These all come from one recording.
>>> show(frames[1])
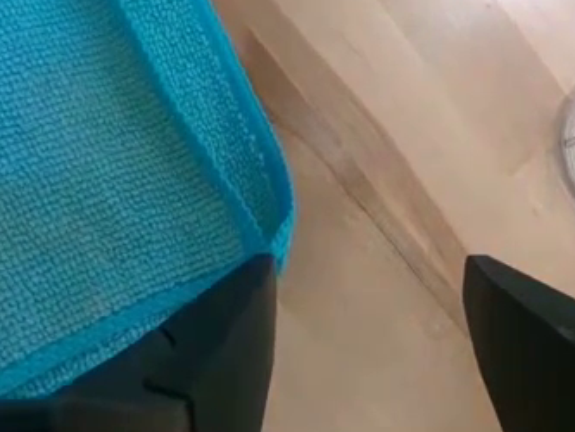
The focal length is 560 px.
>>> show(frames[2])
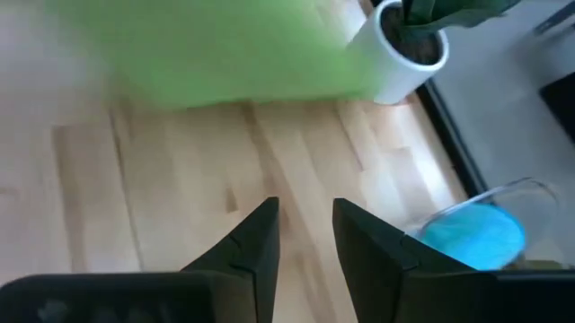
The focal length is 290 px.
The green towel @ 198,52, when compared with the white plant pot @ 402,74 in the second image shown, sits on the left.
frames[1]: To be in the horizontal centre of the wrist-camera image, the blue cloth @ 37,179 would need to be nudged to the right.
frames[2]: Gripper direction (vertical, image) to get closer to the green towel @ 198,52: up.
